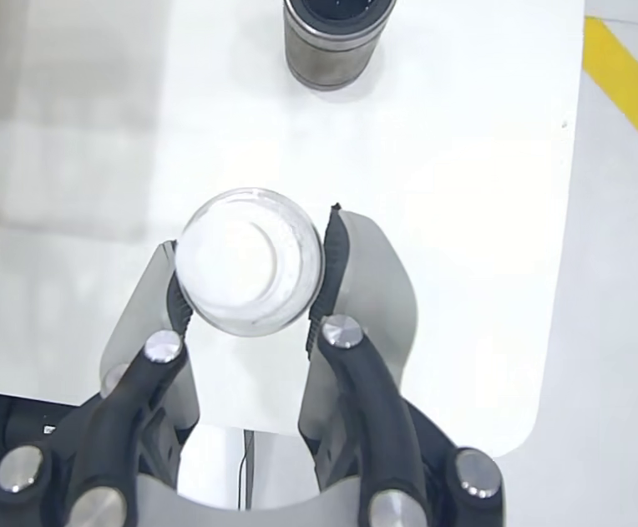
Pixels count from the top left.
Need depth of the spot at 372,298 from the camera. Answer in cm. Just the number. 9.7
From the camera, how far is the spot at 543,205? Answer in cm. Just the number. 24.8
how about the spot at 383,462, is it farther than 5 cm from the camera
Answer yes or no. yes
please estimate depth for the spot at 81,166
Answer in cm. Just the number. 23.6
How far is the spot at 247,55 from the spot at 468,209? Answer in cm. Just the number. 16.4
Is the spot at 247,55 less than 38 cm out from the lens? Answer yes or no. yes
